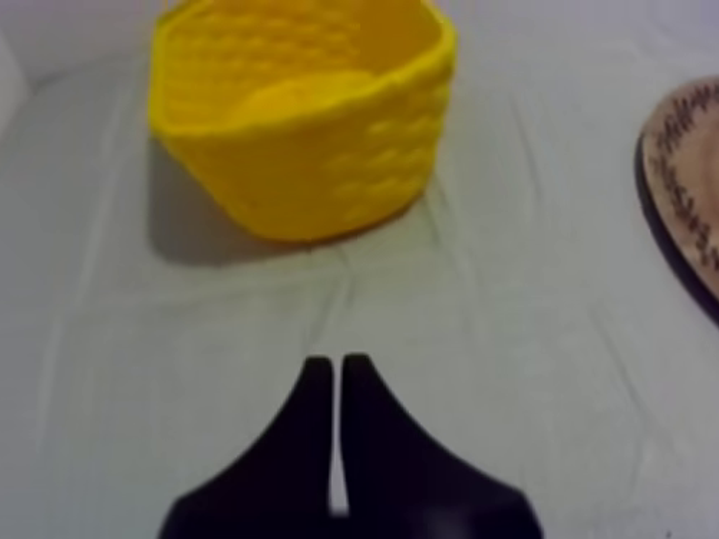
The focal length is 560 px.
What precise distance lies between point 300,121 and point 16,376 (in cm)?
27.0

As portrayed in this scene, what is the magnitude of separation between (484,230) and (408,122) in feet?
0.31

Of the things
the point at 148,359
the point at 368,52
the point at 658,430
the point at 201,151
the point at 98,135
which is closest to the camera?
the point at 658,430

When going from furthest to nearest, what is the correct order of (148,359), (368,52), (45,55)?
1. (45,55)
2. (368,52)
3. (148,359)

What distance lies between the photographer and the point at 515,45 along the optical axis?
51.1 cm

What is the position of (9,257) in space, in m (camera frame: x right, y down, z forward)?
(-0.308, -0.011, 0.420)

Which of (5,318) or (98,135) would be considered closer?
(5,318)

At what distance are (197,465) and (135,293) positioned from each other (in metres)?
0.14

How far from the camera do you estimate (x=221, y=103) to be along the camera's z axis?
0.46 metres

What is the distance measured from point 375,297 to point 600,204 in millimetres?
172

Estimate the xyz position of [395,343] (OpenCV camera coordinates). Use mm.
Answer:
(20, 42, 313)

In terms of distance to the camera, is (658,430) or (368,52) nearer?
(658,430)

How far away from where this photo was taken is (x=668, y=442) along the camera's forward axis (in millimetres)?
243

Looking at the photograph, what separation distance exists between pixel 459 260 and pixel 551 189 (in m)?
0.09

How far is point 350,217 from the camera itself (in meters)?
0.35

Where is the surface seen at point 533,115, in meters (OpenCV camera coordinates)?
(0.146, -0.128, 0.435)

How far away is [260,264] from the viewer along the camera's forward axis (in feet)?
1.20

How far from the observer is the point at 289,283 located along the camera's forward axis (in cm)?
35.2

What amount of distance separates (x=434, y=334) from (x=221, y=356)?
0.13 meters

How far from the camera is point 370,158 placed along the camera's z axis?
0.31m

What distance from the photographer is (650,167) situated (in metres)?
0.36

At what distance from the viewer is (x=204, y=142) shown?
10.99 inches

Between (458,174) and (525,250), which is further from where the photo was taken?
(458,174)
